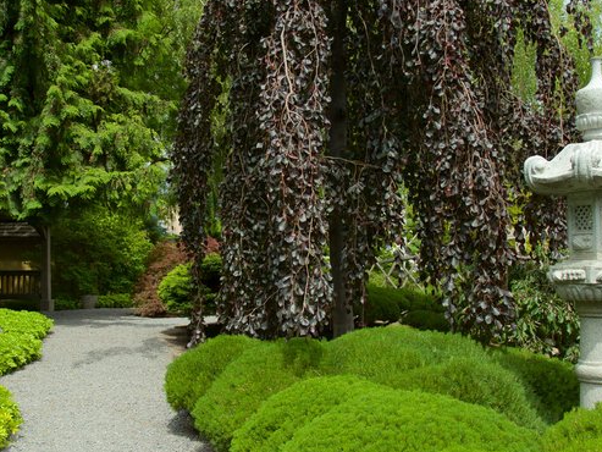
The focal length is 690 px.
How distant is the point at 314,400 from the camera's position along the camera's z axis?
319 centimetres

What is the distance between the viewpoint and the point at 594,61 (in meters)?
3.96

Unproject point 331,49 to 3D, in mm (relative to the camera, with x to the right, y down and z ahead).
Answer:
(225, -1312, 5167)

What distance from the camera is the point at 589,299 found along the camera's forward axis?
3.34m

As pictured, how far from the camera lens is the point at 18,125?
9905 millimetres

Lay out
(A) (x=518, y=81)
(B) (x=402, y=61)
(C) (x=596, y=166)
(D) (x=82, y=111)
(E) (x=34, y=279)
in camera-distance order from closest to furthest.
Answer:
(C) (x=596, y=166)
(B) (x=402, y=61)
(D) (x=82, y=111)
(A) (x=518, y=81)
(E) (x=34, y=279)

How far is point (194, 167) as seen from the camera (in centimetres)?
549

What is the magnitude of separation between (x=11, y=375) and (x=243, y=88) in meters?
3.87

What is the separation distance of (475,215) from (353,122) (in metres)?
1.66

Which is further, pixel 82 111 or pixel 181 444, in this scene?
pixel 82 111

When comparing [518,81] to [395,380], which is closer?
[395,380]

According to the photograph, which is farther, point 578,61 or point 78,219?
point 578,61

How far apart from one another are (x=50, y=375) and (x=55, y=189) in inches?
136

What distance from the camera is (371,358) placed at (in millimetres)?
3843

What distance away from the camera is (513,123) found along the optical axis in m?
4.92

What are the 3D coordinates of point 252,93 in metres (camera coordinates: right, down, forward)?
(-0.35, -0.94, 4.93)

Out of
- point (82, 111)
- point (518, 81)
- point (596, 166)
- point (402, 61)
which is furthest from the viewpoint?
point (518, 81)

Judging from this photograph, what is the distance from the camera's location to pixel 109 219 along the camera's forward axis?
15.8 m

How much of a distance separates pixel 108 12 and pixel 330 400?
9.25m

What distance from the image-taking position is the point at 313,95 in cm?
417

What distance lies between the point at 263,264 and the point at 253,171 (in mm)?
630

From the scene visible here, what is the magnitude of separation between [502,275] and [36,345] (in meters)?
5.61

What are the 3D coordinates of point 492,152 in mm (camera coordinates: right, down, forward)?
(1135, -438, 4142)
